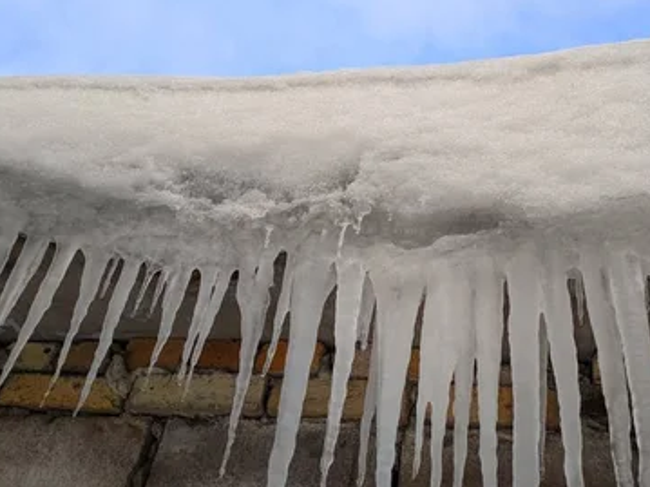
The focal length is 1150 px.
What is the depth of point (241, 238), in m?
1.395
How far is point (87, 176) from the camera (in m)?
1.441
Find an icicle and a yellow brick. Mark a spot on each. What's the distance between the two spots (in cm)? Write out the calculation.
Icicle: at (567, 397), depth ~ 136.1 cm
Yellow brick: at (194, 397), depth ~ 205.9 cm
Gap across the image ~ 59.4 cm
Depth gap = 205.9 - 136.1 = 69.8 cm
Straight-line distance = sqrt(gap across the image**2 + depth gap**2) = sqrt(59.4**2 + 69.8**2) = 91.7 cm
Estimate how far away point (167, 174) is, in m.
1.447
